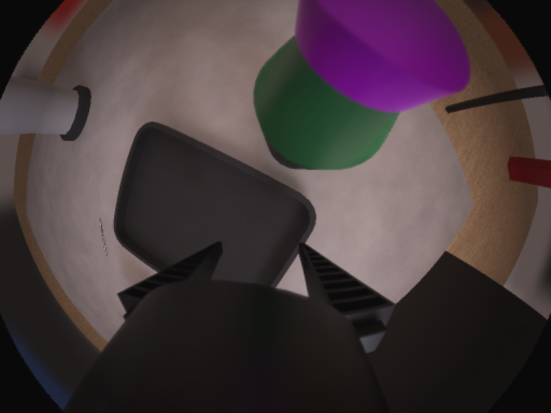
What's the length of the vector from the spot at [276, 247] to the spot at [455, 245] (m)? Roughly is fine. They're about 1.78 m apart.
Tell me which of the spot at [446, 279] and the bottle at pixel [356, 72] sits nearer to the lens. The bottle at pixel [356, 72], it seems.
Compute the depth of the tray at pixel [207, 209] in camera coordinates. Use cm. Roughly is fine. Maybe 17 cm.
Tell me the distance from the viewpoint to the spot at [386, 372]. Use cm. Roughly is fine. Roughly 24 cm from the viewpoint.
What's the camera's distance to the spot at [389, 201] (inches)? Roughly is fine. Close to 7 in.
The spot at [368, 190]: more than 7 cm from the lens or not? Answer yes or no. yes
